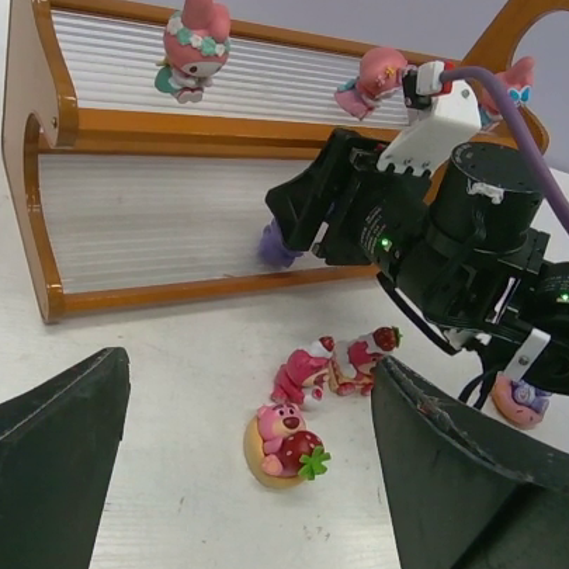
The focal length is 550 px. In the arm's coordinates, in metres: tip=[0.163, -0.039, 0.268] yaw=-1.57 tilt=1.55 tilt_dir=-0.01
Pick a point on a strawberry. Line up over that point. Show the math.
Strawberry: pixel (302, 455)
Spot straight below the gripper: (91, 563)
Error right in the image ≈ 0.121 m
Error up in the image ≈ 0.072 m
Image right, in the arm's axes = (cos(yaw), sin(yaw)) = (cos(-1.57), sin(-1.57)) = (0.001, -1.000)
Image up, in the arm's axes = (-sin(yaw), cos(yaw)) = (1.000, 0.001)
Move = error right × image right + error up × image up = 0.121 × (0.001, -1.000) + 0.072 × (1.000, 0.001) = (0.072, -0.121) m
New position = tip + move = (0.163, -0.039) + (0.072, -0.121) = (0.235, -0.160) m
Distance to move = √(0.072² + (-0.121)²) = 0.141 m
Lined up already (within 0.02 m)? 0.141 ≥ 0.02, so no
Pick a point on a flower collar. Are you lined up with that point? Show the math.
Flower collar: pixel (203, 42)
Spot straight below the gripper: (91, 563)
Error right in the image ≈ -0.018 m (as if seen from straight overhead; perspective puts the point's pixel right of the landing spot)
Error up in the image ≈ 0.255 m
Image right, in the arm's axes = (cos(yaw), sin(yaw)) = (cos(-1.57), sin(-1.57)) = (0.001, -1.000)
Image up, in the arm's axes = (-sin(yaw), cos(yaw)) = (1.000, 0.001)
Move = error right × image right + error up × image up = -0.018 × (0.001, -1.000) + 0.255 × (1.000, 0.001) = (0.255, 0.018) m
New position = tip + move = (0.163, -0.039) + (0.255, 0.018) = (0.418, -0.021) m
Distance to move = √(0.255² + 0.018²) = 0.256 m
Lined up (within 0.02 m)? 0.256 ≥ 0.02, so no
